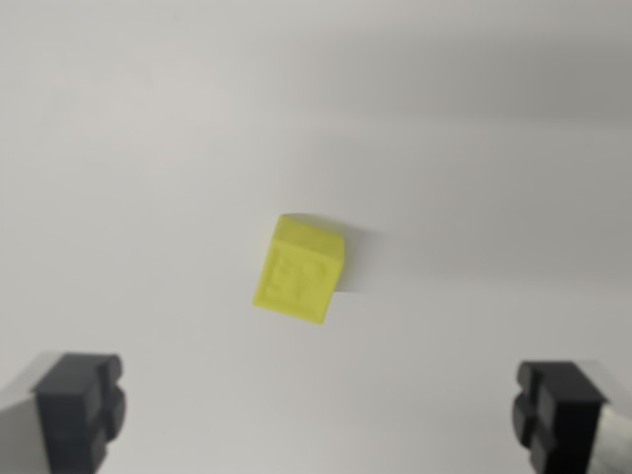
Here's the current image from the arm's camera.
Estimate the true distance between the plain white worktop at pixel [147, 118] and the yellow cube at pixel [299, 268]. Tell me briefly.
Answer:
approx 0.162m
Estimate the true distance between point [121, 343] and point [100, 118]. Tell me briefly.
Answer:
approx 0.191m
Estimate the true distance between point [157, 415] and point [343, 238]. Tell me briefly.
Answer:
approx 0.241m
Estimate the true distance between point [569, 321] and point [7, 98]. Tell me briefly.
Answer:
approx 0.474m
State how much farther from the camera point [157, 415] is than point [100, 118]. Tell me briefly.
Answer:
Around 0.082m deeper.
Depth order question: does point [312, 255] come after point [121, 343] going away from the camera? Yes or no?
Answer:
no
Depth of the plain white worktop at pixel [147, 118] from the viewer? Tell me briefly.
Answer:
0.376m or so.
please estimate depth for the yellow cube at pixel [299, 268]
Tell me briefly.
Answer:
0.349m from the camera.
